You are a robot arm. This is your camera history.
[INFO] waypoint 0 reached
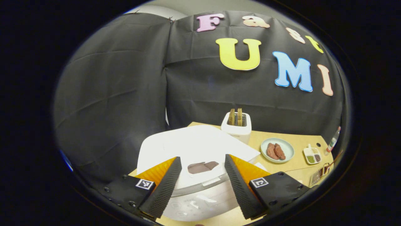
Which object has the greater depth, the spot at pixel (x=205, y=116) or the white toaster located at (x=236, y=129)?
The spot at pixel (x=205, y=116).
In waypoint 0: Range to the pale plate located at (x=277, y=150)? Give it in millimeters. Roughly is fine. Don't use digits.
Three hundred eighty-eight millimetres.
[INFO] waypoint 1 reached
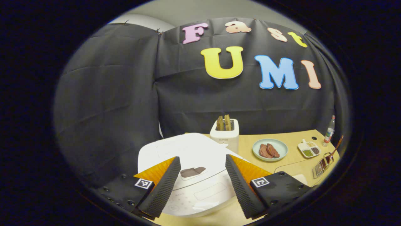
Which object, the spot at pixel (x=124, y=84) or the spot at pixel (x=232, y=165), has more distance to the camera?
The spot at pixel (x=124, y=84).
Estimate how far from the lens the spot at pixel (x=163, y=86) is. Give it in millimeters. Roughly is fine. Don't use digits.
Nine hundred fifty-one millimetres.
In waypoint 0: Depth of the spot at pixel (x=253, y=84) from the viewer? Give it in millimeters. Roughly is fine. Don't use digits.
Six hundred eighteen millimetres.
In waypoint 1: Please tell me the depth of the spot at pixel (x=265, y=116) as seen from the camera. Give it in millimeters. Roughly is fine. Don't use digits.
Six hundred seventy-four millimetres.
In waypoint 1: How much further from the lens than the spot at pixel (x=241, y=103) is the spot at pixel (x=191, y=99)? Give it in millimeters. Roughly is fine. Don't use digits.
One hundred thirty-eight millimetres.
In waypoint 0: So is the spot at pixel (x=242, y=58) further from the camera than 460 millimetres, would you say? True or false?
True.
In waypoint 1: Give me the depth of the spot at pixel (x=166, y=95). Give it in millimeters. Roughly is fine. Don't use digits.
Nine hundred fifty-four millimetres.
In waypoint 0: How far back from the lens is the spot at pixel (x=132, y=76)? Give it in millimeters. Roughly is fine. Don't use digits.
Six hundred fifty-nine millimetres.
